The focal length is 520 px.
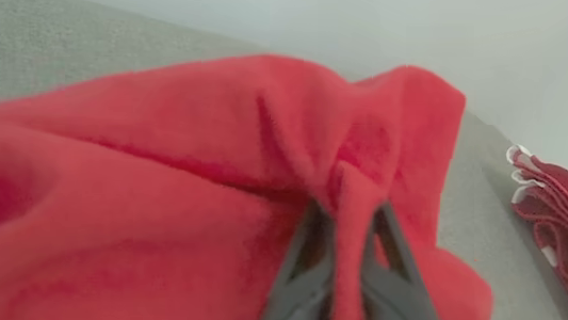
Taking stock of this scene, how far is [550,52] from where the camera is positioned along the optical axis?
2.341 feet

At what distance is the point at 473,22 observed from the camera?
0.620m

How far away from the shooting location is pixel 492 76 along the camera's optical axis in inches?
28.17

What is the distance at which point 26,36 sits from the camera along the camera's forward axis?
245mm

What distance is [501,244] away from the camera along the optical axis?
370mm

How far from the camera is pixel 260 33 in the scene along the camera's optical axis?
0.537m

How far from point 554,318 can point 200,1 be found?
400 mm

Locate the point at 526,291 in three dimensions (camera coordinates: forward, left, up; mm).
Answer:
(347, -173, -94)

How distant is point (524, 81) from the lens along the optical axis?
745mm

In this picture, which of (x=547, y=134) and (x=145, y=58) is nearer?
(x=145, y=58)

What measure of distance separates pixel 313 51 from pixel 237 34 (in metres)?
0.094

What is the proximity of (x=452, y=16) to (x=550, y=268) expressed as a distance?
33.1 cm

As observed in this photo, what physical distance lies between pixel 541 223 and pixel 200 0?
358 mm

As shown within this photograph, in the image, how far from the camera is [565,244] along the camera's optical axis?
0.385 metres

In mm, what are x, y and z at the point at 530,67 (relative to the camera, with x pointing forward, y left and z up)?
(727, -359, 136)

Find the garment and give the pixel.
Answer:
[30, 275]
